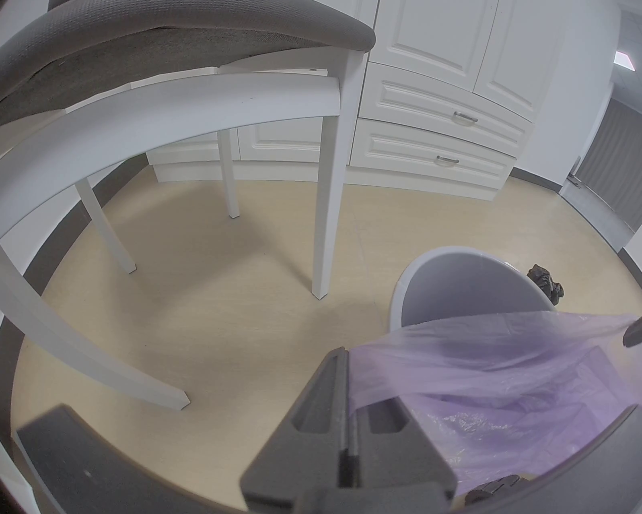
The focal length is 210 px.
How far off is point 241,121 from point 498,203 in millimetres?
1251

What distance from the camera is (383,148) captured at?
2.218ft

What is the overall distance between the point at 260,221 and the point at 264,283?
0.223 meters

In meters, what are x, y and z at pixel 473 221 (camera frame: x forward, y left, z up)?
(0.695, -0.608, 0.137)

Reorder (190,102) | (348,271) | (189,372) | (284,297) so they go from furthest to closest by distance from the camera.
(348,271), (284,297), (189,372), (190,102)

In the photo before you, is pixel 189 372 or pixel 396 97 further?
pixel 396 97

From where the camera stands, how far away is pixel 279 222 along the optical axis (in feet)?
1.983

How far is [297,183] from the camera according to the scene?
2.539 feet

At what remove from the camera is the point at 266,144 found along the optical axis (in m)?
0.662

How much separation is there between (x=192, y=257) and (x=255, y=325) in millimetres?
258

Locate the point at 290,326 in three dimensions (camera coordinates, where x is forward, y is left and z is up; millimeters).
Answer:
(393, 60, -133)

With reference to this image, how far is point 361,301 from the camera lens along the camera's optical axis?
44.0 cm

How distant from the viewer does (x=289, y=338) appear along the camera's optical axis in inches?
14.83

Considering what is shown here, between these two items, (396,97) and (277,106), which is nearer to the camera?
(277,106)

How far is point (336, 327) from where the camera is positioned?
15.64 inches

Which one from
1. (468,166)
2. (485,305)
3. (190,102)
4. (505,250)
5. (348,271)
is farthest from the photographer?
(468,166)

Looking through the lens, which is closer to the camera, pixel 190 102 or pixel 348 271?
pixel 190 102

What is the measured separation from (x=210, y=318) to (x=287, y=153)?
58.1cm

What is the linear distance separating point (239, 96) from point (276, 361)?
37.1cm

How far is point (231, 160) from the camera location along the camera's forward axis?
48.2cm

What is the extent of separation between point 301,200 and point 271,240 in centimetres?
21.8

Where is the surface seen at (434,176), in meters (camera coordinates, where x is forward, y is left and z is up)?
(0.752, -0.470, 0.338)

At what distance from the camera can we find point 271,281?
46.2 cm
